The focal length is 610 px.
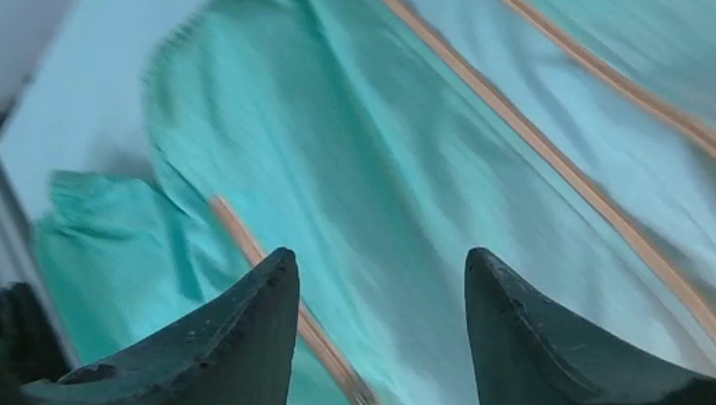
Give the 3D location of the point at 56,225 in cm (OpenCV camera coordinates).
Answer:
(-22.3, 1.7, 45.7)

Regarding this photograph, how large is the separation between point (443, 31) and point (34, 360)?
37.9 cm

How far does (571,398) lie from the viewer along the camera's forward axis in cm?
6.4

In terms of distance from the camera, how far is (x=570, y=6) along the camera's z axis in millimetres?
275

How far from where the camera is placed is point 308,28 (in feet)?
1.139

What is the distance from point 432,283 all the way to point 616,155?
0.335ft

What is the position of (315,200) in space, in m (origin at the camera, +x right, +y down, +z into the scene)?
(-0.022, -0.001, 0.321)

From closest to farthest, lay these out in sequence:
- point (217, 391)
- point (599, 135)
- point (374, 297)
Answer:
point (217, 391) < point (599, 135) < point (374, 297)

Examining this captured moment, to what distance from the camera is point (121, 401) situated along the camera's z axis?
2.43 inches

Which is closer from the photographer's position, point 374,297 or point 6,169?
point 374,297

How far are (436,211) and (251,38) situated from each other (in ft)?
0.500

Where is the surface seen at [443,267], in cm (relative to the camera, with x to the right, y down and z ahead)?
(4.1, 3.1, 29.1)

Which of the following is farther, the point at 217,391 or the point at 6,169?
the point at 6,169

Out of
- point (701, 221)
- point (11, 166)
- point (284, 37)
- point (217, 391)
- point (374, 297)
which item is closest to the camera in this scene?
point (217, 391)

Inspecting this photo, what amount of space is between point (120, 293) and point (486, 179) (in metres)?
0.282

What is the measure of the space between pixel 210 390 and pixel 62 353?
1.410 feet

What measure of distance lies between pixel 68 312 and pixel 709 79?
42.5cm

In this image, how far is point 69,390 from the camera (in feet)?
0.222

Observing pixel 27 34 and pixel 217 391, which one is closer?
pixel 217 391

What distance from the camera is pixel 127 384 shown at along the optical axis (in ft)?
0.237

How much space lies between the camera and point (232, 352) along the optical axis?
0.088 meters

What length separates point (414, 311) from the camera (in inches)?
11.39

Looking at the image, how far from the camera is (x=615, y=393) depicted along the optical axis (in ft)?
0.205
